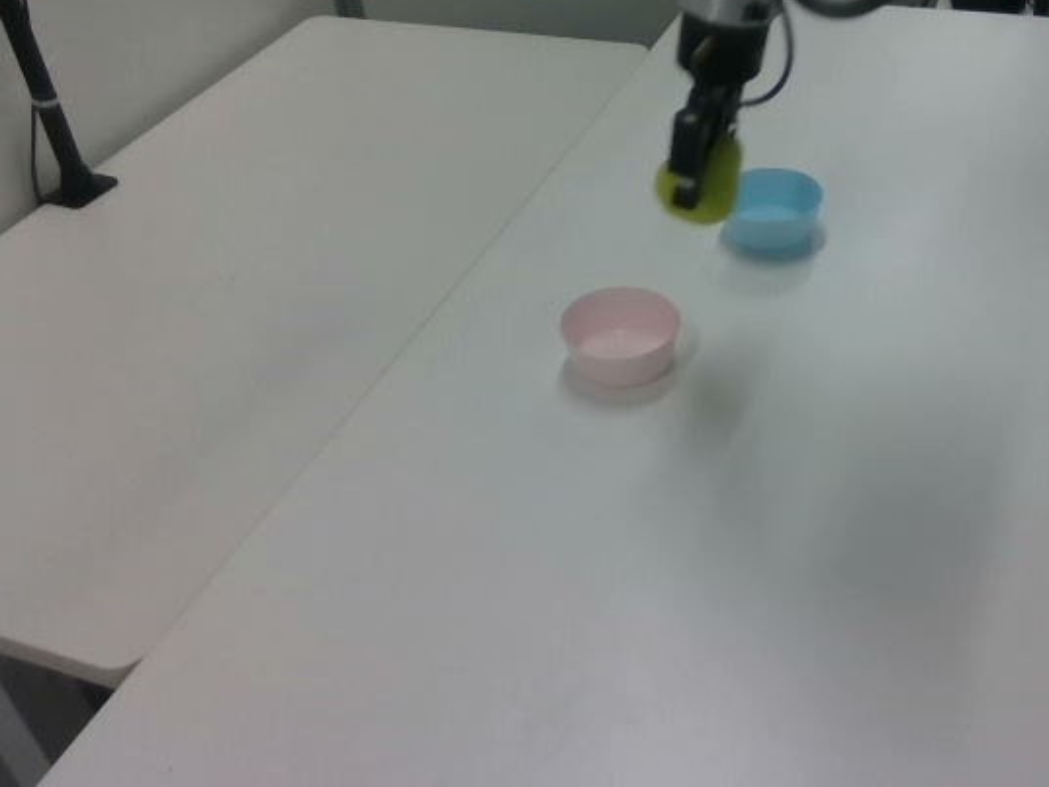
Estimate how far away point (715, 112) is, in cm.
100.9
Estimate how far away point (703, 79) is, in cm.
98.3
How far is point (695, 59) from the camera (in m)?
0.978
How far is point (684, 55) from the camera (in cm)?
98.6
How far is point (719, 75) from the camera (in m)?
0.978
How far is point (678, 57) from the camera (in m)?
0.996
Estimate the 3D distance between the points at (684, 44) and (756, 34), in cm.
6.0
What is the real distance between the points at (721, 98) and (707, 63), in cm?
4.7
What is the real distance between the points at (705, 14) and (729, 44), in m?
0.032
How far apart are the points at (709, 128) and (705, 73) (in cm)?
5.6
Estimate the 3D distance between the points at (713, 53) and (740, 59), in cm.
2.3
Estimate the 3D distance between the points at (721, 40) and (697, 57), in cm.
2.6
